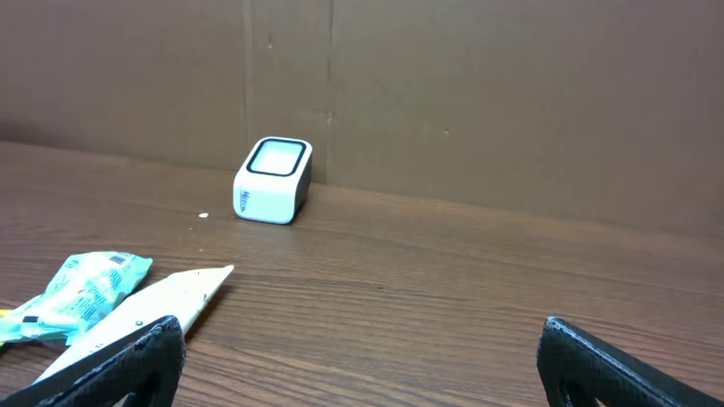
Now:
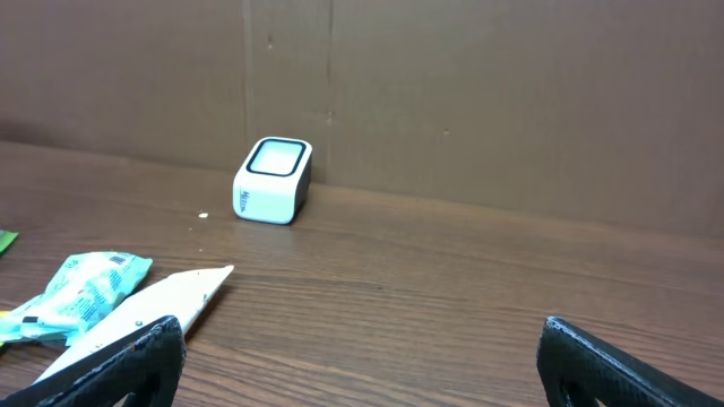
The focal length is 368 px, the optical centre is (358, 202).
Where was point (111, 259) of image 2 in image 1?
[111, 259]
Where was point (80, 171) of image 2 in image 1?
[80, 170]
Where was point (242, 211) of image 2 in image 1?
[242, 211]
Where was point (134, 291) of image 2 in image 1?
[134, 290]
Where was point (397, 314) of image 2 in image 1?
[398, 314]
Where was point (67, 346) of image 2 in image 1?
[67, 346]
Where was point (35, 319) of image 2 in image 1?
[35, 319]
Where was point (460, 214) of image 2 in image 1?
[461, 214]
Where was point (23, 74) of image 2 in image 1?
[22, 73]
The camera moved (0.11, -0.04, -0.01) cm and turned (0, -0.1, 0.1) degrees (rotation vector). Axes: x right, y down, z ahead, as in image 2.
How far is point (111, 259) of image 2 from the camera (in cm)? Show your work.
Match in image 1: (111, 259)
Lens distortion: small
With the camera's turn undone = (111, 259) rotated by (0, 0.1, -0.1) degrees = (112, 259)
Parallax in x = 112 - 111 = 1 px, too small to triangulate
Depth ≈ 35.7 cm
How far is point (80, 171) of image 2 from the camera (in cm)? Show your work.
Match in image 1: (80, 170)
Lens distortion: small
With the camera's turn undone = (80, 170) rotated by (0, 0.1, -0.1) degrees = (81, 171)
Parallax in x = 81 - 80 = 1 px, too small to triangulate
Depth ≈ 63.8 cm
